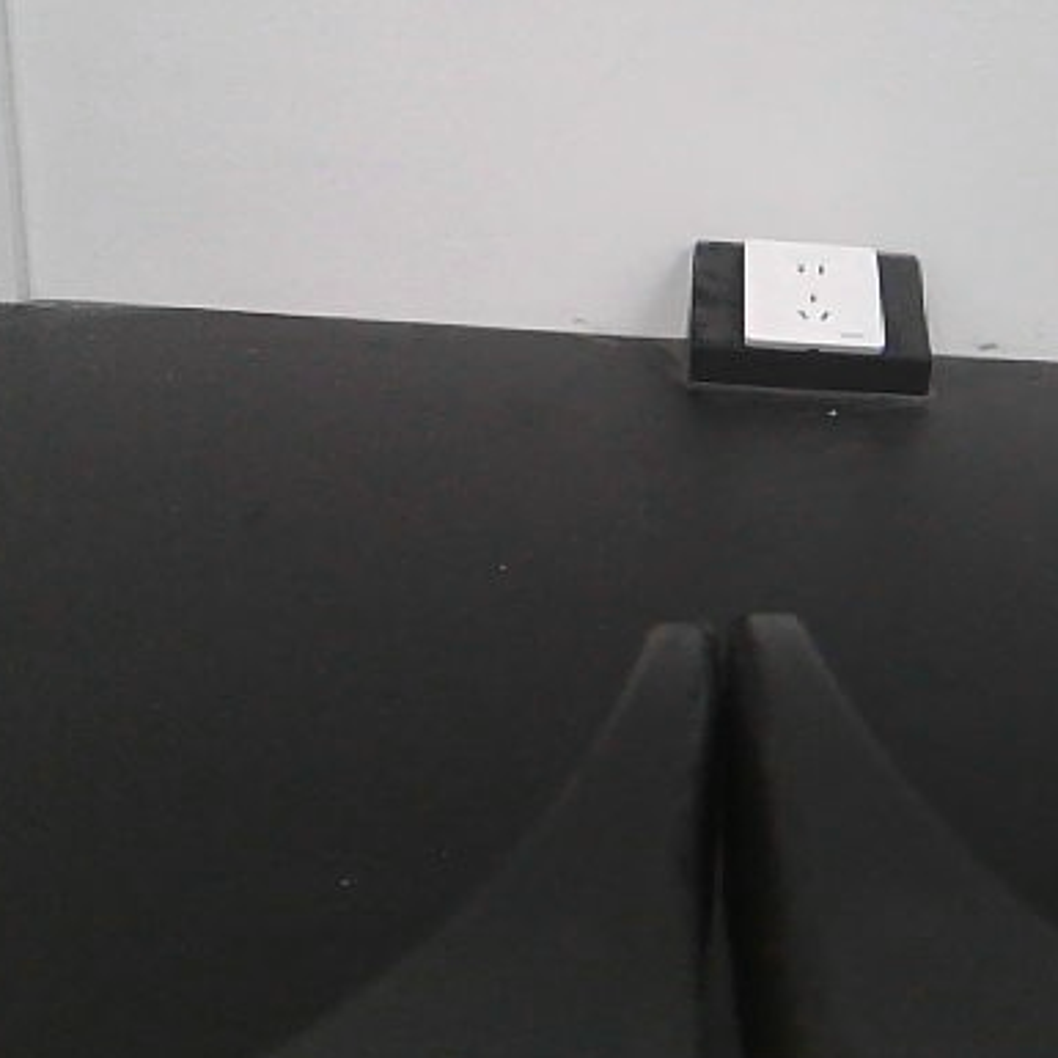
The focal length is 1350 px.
Is the wall socket at (812, 292) small enough across to fit a 2 inches opening?
nope
Camera-to-wall socket at (812, 292) range? Use a full sentence.
From the look of it, the wall socket at (812, 292) is 33.0 inches from the camera.
